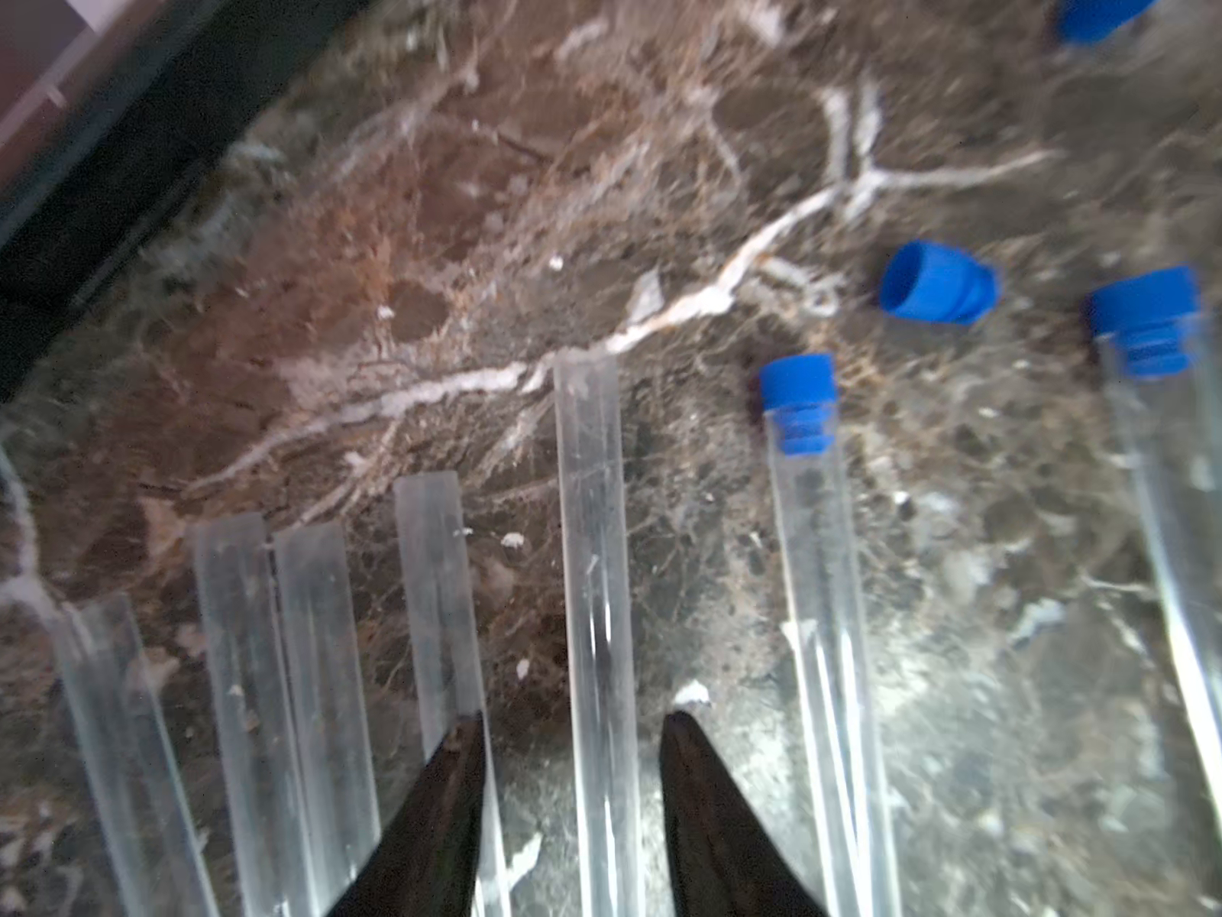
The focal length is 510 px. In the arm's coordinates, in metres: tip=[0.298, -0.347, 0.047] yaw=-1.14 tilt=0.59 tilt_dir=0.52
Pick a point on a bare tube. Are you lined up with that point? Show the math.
Bare tube: pixel (593, 516)
Spot straight below the gripper: (573, 682)
Error right in the image ~ 0.005 m
Error up in the image ~ 0.037 m
Image right, in the arm's axes = (cos(yaw), sin(yaw)) = (cos(-1.14), sin(-1.14)) = (0.418, -0.909)
Image up, in the arm's axes = (-sin(yaw), cos(yaw)) = (0.909, 0.418)
Move = error right * image right + error up * image up = 0.005 * (0.418, -0.909) + 0.037 * (0.909, 0.418) = (0.036, 0.011) m
Goal = tip + move = (0.298, -0.347) + (0.036, 0.011) = (0.334, -0.336) m
Distance to move = sqrt(0.036**2 + 0.011**2) = 0.038 m
Lined up (within 0.02 m)? 0.038 >= 0.02, so no
